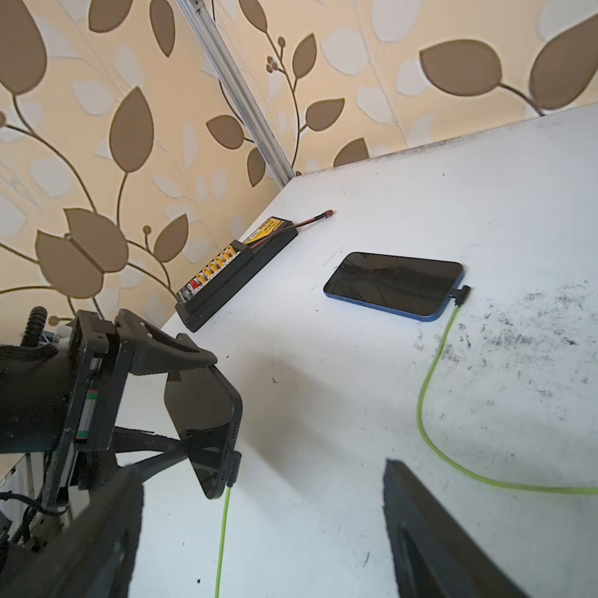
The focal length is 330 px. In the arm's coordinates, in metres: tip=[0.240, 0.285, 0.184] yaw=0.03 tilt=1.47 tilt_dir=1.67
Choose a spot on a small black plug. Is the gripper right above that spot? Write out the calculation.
Small black plug: pixel (232, 469)
Where the gripper would land: below the picture
Gap right in the picture ≈ -0.082 m
Gap up in the picture ≈ 0.076 m
Picture right, in the arm's axes = (cos(yaw), sin(yaw)) = (cos(0.03), sin(0.03)) = (1.000, 0.030)
Picture up, in the arm's axes = (-sin(yaw), cos(yaw)) = (-0.030, 1.000)
Move = gap right × picture right + gap up × picture up = -0.082 × (1.000, 0.030) + 0.076 × (-0.030, 1.000) = (-0.084, 0.074) m
Goal = tip + move = (0.240, 0.285) + (-0.084, 0.074) = (0.156, 0.359) m
Length of the move = √((-0.084)² + 0.074²) = 0.112 m
Lined up (within 0.02 m)? 0.112 ≥ 0.02, so no
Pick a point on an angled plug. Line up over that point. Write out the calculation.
Angled plug: pixel (462, 294)
Where the gripper would land: below the picture
Gap right in the picture ≈ 0.116 m
Gap up in the picture ≈ 0.214 m
Picture right, in the arm's axes = (cos(yaw), sin(yaw)) = (cos(0.03), sin(0.03)) = (1.000, 0.030)
Picture up, in the arm's axes = (-sin(yaw), cos(yaw)) = (-0.030, 1.000)
Move = gap right × picture right + gap up × picture up = 0.116 × (1.000, 0.030) + 0.214 × (-0.030, 1.000) = (0.110, 0.217) m
Goal = tip + move = (0.240, 0.285) + (0.110, 0.217) = (0.350, 0.502) m
Length of the move = √(0.110² + 0.217²) = 0.243 m
Lined up already (within 0.02 m)? 0.243 ≥ 0.02, so no
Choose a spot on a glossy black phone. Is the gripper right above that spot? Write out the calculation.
Glossy black phone: pixel (209, 419)
Where the gripper would land: below the picture
Gap right in the picture ≈ -0.092 m
Gap up in the picture ≈ 0.107 m
Picture right, in the arm's axes = (cos(yaw), sin(yaw)) = (cos(0.03), sin(0.03)) = (1.000, 0.030)
Picture up, in the arm's axes = (-sin(yaw), cos(yaw)) = (-0.030, 1.000)
Move = gap right × picture right + gap up × picture up = -0.092 × (1.000, 0.030) + 0.107 × (-0.030, 1.000) = (-0.095, 0.104) m
Goal = tip + move = (0.240, 0.285) + (-0.095, 0.104) = (0.145, 0.389) m
Length of the move = √((-0.095)² + 0.104²) = 0.141 m
Lined up (within 0.02 m)? 0.141 ≥ 0.02, so no
